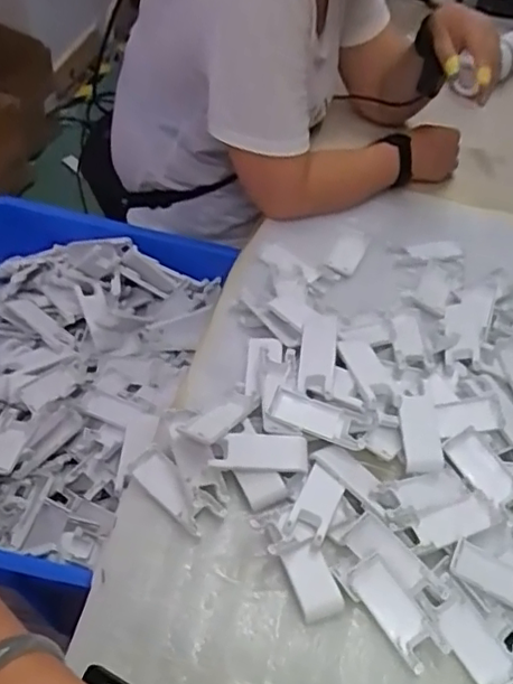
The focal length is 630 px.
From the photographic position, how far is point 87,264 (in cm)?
91.4

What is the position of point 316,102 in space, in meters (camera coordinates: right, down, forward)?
(0.084, -0.327, 0.963)

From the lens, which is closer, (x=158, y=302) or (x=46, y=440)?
(x=46, y=440)

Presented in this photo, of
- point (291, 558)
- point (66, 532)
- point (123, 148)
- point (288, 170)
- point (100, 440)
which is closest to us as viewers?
point (291, 558)

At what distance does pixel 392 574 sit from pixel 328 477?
0.366 feet

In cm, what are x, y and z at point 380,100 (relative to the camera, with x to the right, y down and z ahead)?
(18.5, -35.0, 102.2)

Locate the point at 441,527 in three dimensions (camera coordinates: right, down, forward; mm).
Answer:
(176, 177, 577)

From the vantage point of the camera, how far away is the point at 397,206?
3.042 ft

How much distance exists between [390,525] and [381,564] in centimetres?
3.9

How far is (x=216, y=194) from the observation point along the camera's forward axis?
3.375ft

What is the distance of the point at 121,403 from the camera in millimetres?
771

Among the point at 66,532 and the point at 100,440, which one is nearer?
the point at 66,532

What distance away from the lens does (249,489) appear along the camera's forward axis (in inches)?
23.47

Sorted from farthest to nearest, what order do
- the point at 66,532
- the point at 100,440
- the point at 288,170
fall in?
1. the point at 288,170
2. the point at 100,440
3. the point at 66,532

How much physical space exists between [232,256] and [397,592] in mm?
526

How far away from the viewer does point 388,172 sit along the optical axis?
0.911 m

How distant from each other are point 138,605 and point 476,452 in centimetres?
36.6

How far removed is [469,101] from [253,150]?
48.0cm

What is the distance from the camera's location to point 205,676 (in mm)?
488

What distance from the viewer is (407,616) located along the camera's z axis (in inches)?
20.89

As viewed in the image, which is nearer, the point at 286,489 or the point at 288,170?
the point at 286,489

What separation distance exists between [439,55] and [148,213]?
0.469 meters

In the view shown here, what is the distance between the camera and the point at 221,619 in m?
0.521
